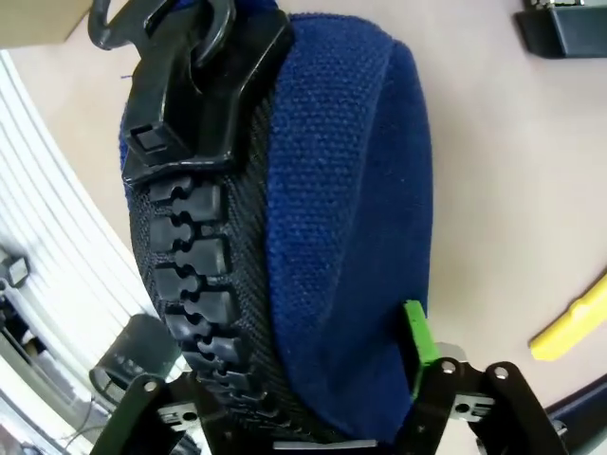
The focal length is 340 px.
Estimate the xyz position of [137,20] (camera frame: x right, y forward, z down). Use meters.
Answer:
(-0.037, 0.060, -0.048)

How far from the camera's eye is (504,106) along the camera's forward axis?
0.106 metres

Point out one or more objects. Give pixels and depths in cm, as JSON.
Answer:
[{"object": "yellow bar", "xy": [569, 333], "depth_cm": 13.8}]

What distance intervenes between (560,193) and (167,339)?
0.401 metres

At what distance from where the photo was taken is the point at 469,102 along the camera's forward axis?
108mm

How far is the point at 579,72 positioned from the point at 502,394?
0.121 metres

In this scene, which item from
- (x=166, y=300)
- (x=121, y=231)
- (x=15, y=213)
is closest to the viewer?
(x=166, y=300)

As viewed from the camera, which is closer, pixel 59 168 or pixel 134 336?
pixel 59 168

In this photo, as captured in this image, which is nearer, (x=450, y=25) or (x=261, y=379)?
(x=261, y=379)

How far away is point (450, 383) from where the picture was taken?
0.088m

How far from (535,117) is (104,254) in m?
0.408

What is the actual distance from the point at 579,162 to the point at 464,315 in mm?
88

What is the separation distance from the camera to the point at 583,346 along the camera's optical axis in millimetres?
147

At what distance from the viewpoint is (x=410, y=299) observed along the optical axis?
12.2cm

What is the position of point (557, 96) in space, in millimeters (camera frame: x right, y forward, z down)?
(97, 99, -53)

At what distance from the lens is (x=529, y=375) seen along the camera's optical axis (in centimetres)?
16.2

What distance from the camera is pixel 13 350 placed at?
1.378 ft

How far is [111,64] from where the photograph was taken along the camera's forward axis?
121mm
